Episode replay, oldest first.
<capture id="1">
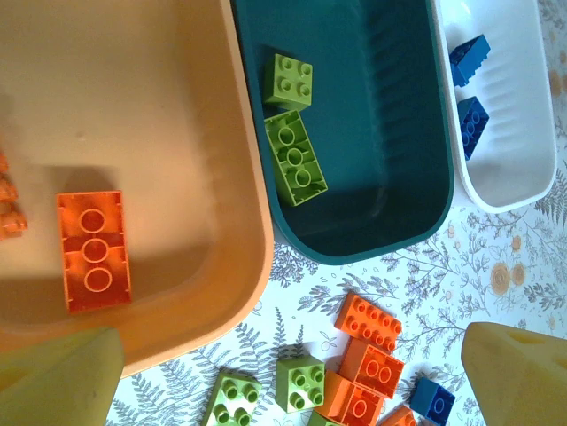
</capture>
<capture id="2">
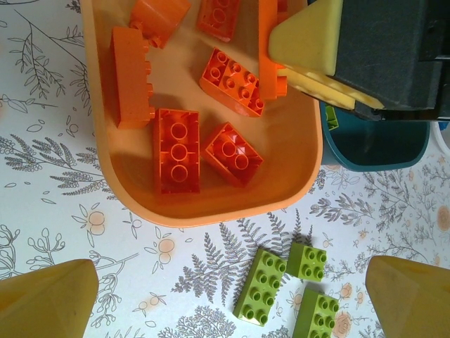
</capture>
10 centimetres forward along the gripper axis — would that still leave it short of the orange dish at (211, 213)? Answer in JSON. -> {"answer": false}
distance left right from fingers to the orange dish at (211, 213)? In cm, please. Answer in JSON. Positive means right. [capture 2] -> {"right_cm": -1.2}
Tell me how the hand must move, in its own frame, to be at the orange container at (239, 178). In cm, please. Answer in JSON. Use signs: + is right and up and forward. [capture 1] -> {"right_cm": -3.0, "up_cm": 0.2, "forward_cm": 12.1}
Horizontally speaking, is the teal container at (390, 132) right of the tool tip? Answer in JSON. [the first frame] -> {"answer": true}
